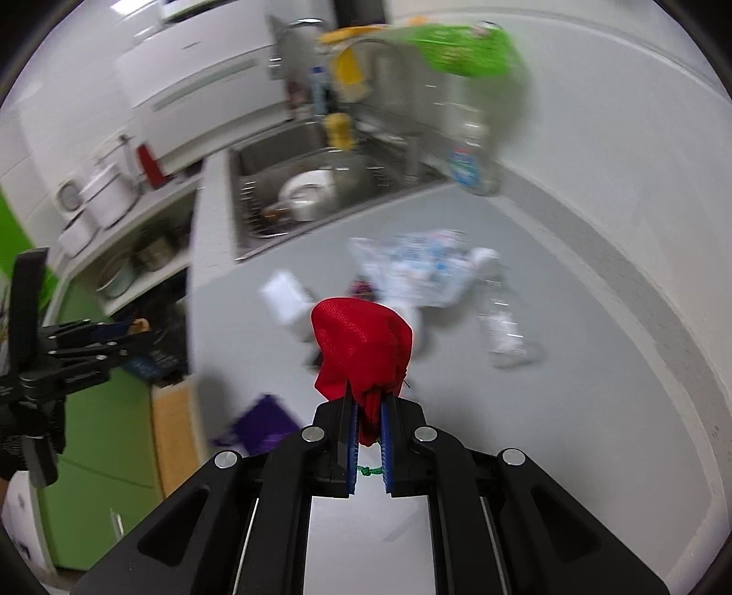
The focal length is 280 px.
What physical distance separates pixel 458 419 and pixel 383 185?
0.435 metres

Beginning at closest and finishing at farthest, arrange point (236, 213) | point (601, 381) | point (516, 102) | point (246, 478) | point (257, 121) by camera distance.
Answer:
1. point (246, 478)
2. point (601, 381)
3. point (516, 102)
4. point (236, 213)
5. point (257, 121)

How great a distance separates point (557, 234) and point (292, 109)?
41.24 inches

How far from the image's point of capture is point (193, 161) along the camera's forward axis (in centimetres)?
81.7

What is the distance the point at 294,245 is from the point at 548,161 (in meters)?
0.405

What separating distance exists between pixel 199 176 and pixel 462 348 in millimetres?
1129

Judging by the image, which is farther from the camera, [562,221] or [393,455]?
[562,221]

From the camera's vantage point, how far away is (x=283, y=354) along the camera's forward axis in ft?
0.969

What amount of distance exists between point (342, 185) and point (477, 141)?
9.99 inches

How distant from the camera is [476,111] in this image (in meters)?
0.332

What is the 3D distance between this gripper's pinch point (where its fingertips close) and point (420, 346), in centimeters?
16.2

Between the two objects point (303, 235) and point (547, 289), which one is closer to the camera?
point (547, 289)

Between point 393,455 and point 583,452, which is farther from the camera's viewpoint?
point 583,452

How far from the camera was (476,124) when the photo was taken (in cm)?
34.9

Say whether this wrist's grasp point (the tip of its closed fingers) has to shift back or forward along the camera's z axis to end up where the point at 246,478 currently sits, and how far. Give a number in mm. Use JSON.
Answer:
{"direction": "back", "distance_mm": 69}

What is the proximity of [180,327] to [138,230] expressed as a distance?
0.576 meters

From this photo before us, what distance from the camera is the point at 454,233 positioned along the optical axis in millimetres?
318

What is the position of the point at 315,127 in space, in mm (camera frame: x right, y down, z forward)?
(-201, -682, 865)

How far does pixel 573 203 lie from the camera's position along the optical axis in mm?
301

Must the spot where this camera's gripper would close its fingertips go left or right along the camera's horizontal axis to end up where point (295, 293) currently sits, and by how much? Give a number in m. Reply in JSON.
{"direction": "left", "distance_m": 0.077}

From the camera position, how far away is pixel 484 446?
214 millimetres

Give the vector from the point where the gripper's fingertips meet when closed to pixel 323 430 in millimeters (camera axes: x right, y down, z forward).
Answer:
(-15, -2, -55)

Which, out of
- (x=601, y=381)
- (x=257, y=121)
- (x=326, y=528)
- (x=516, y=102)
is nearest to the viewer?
(x=326, y=528)

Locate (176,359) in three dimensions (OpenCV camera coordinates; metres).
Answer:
(-0.955, 0.239, 1.133)

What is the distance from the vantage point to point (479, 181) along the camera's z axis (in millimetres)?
409

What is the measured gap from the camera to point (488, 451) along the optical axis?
21.1 centimetres

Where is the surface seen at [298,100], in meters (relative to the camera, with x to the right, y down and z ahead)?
(-0.282, -0.839, 0.855)
